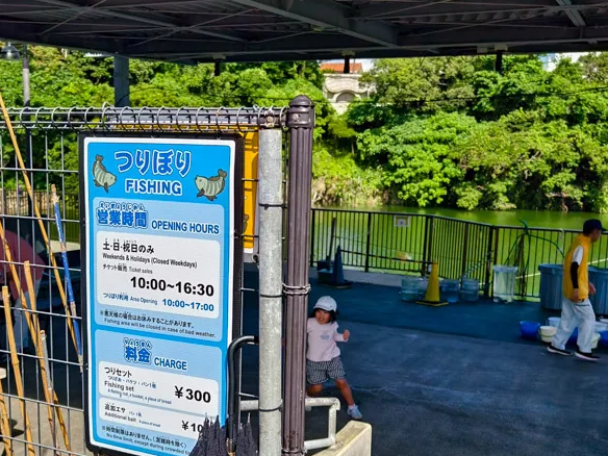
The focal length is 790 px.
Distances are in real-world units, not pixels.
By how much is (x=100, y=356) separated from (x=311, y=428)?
15.0ft

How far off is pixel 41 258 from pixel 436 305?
22.9 ft

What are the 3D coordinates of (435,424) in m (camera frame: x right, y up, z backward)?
(1.38, -2.05, -8.20)

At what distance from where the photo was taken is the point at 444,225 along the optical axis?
59.4 feet

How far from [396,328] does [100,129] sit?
9619 millimetres

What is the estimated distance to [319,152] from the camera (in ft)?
136

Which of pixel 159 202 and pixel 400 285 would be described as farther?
pixel 400 285

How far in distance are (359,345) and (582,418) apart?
145 inches

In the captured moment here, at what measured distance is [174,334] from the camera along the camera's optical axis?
332cm

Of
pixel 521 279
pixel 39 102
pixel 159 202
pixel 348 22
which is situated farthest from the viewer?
pixel 39 102

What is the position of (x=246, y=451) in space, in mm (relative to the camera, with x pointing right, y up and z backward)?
(-224, -864, -3017)

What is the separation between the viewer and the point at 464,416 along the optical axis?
8.45m

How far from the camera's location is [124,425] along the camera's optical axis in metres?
3.50

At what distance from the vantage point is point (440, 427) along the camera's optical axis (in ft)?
26.6

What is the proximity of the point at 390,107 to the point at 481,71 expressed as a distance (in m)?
5.07

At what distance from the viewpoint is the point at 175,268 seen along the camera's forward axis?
3.29 metres

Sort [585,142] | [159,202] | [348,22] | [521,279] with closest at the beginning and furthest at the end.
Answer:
[159,202]
[348,22]
[521,279]
[585,142]

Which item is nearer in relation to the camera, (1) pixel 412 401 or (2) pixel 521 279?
(1) pixel 412 401

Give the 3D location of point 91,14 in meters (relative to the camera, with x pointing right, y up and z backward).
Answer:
(-3.19, 3.18, -12.08)

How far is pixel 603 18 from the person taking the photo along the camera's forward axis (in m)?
11.6

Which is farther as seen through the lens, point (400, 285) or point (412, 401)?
point (400, 285)

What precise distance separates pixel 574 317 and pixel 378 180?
3267 centimetres

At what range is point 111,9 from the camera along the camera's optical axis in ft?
37.4
